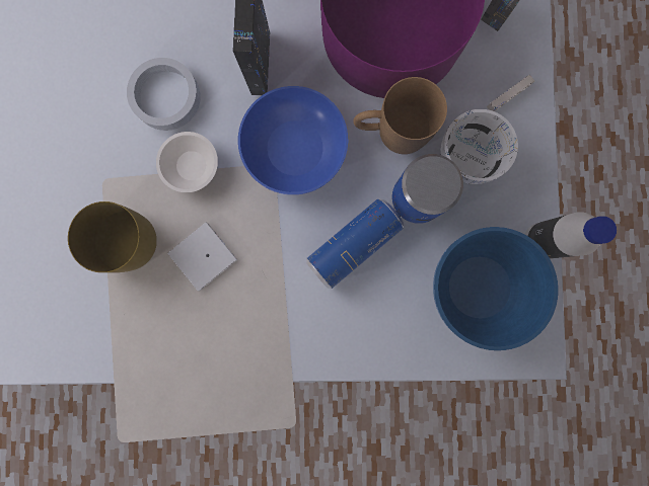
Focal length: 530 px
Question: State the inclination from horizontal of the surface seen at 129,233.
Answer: 0°.

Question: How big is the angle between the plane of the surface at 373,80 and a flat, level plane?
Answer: 89°.

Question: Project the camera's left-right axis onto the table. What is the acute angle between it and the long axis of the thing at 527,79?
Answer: 36°.

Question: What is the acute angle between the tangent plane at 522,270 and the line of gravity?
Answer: 31°.

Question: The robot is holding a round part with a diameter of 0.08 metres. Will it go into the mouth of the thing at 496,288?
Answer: Yes.

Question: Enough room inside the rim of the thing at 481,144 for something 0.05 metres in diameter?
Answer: Yes.

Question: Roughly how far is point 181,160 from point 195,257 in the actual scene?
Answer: 0.14 metres.

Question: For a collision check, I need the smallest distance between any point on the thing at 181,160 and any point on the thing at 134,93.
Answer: 0.02 metres.

